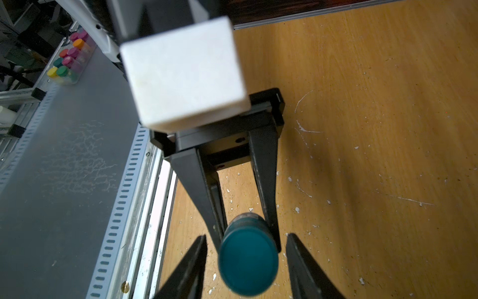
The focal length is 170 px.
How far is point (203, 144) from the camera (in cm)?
11.8
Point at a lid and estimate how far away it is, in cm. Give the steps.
Location: (248, 261)
Opposite edges: (218, 260), (278, 260)
Apparent size = 278 - 218 = 60 px
Real size ≈ 3.1 cm
Distance = focal length · real size / apparent size = 170 · 3.1 / 60 = 8.8 cm
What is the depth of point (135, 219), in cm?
33.2
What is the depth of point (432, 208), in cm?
24.9
